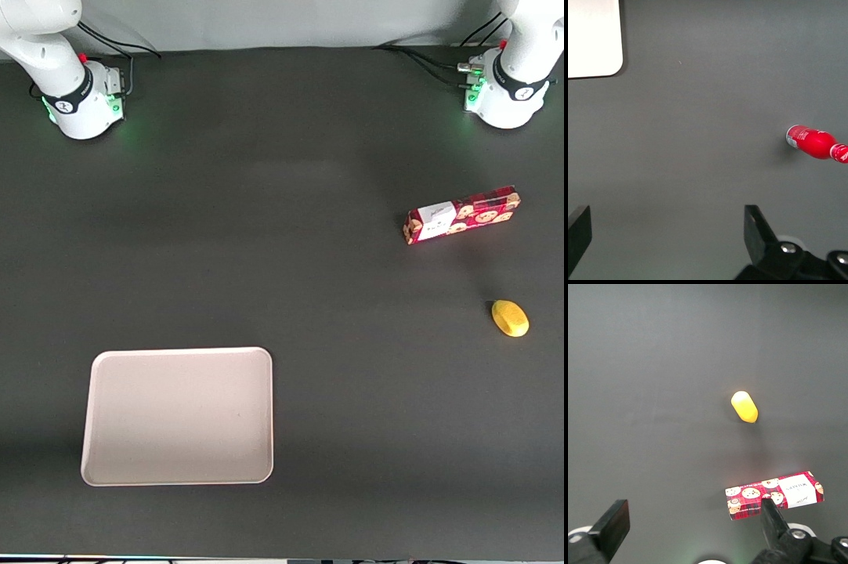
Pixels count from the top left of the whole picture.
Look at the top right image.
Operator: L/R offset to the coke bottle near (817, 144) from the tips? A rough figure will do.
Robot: Right: 24 cm.
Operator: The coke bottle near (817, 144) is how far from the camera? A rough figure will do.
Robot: About 45 cm.
